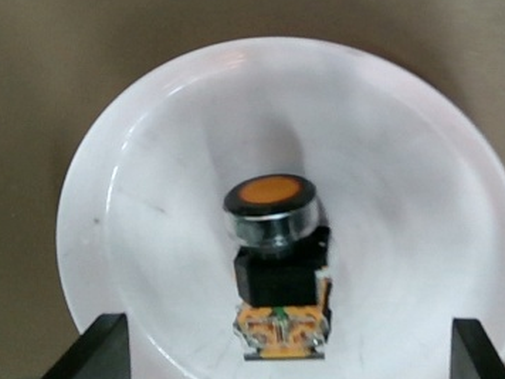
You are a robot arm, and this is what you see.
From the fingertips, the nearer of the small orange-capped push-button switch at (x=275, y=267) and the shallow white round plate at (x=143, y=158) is the small orange-capped push-button switch.
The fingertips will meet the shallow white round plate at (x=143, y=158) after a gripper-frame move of 6.3 cm to the left, 4.3 cm up and 5.9 cm forward.
